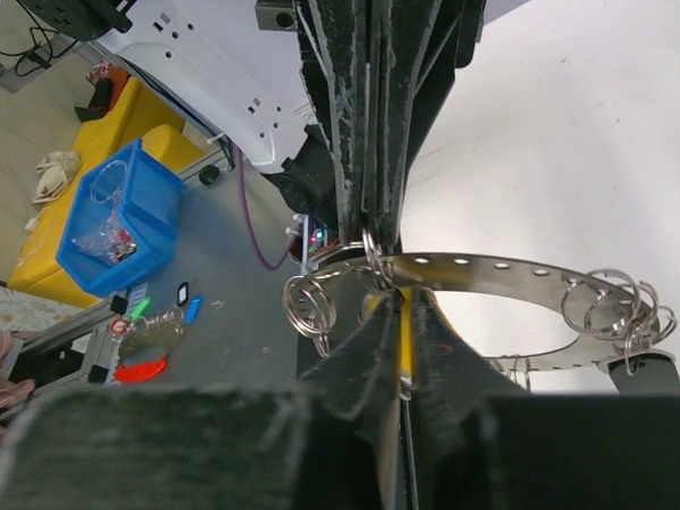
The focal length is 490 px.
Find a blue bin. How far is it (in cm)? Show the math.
Location: (145, 208)
Endpoints: (69, 276), (172, 172)
Size in the image = √((172 - 69)² + (276 - 172)²) = 146 px
Physical size ≈ 24.8 cm
Distance = focal length × physical size / size in the image = 490 × 24.8 / 146 = 83.2 cm
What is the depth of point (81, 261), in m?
0.82
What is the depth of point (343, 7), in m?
0.12
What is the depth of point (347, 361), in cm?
9.0
